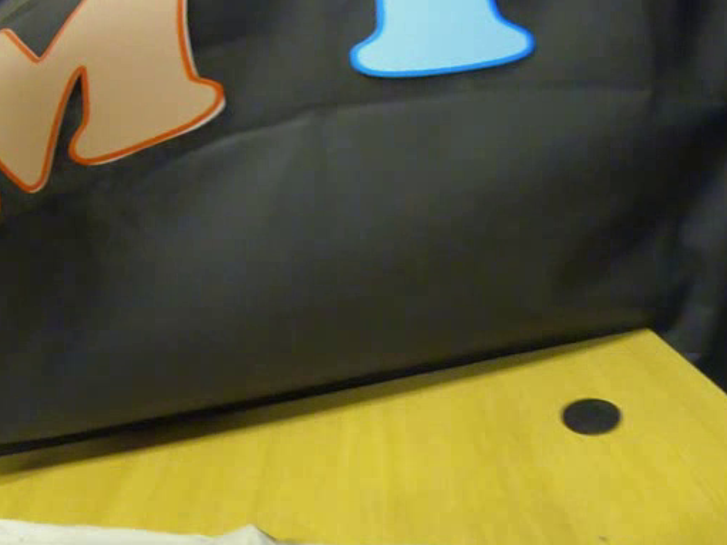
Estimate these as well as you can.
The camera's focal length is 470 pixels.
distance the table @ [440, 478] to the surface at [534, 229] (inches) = 10
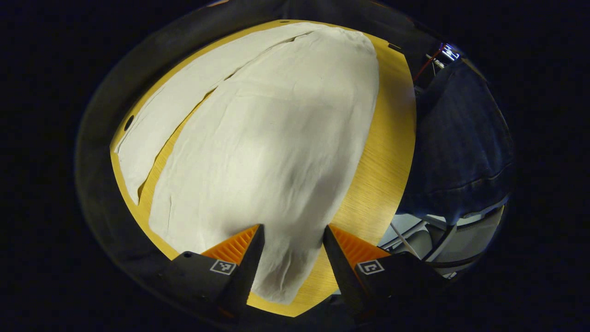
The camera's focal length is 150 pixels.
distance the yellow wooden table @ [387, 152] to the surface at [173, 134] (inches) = 12
